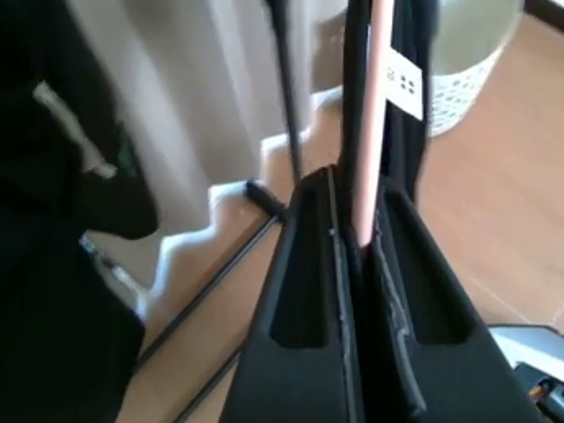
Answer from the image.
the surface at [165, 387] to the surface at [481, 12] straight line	4.0 ft
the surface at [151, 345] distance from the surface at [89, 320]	2.6 ft
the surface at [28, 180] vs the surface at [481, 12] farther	The surface at [481, 12]
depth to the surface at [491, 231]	4.4 ft
